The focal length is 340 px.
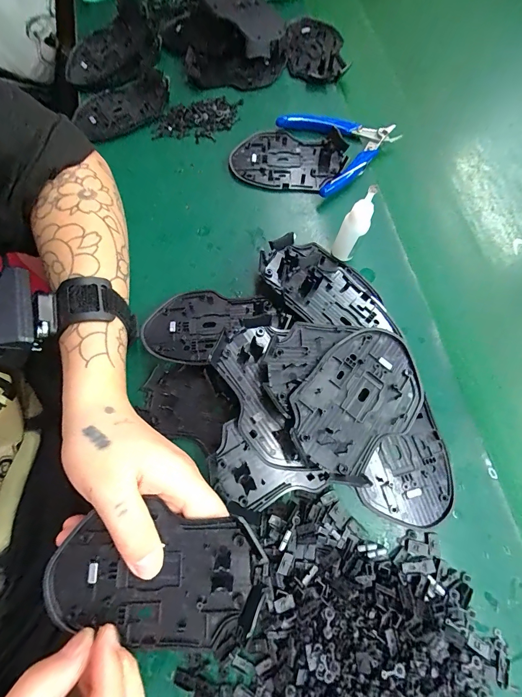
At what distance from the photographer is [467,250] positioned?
0.330 metres

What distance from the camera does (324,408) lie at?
0.228 m

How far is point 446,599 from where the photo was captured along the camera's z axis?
0.223 m

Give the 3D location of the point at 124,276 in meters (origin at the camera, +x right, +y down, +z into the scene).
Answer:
(-0.112, -0.059, 0.275)

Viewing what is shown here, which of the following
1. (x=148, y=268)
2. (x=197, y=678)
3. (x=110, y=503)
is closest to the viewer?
(x=110, y=503)

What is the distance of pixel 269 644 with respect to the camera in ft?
0.712

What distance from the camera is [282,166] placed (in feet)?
1.147

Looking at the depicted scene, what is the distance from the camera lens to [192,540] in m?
0.195

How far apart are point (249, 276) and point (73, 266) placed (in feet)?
0.472

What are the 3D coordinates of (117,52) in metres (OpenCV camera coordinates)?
(-0.167, -0.344, 0.390)

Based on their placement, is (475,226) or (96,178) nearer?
(96,178)

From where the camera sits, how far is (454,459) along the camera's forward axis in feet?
0.848

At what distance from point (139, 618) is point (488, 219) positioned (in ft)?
1.441

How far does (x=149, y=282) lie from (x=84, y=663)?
0.845 ft

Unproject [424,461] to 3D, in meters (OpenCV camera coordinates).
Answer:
(0.124, 0.086, 0.254)

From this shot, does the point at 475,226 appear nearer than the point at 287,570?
No

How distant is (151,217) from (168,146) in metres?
0.094

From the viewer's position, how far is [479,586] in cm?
23.1

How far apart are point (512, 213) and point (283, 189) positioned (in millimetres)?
234

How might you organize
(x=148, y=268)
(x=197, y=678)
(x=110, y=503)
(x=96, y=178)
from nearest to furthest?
(x=110, y=503)
(x=197, y=678)
(x=96, y=178)
(x=148, y=268)

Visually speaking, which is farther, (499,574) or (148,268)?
(148,268)

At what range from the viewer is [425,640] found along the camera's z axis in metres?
0.212

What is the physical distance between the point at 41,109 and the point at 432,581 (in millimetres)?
442
